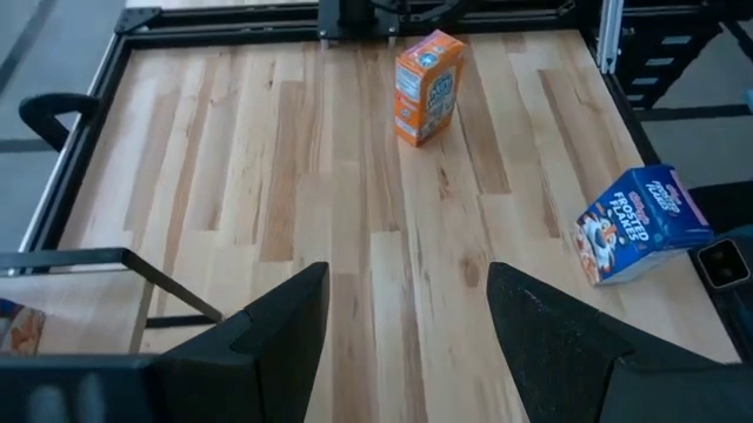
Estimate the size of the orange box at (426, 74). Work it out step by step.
True size: about 13.7 cm
Edges: (412, 144), (436, 30)
Size in pixels = sqrt((436 - 412)^2 + (144 - 30)^2) = 116 px
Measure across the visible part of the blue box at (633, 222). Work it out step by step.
True size: about 12.3 cm
Edges: (577, 249), (689, 196)
Size in pixels = sqrt((689 - 577)^2 + (249 - 196)^2) = 124 px
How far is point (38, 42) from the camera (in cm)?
195.2
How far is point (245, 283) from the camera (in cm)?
41.9
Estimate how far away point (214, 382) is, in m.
0.047
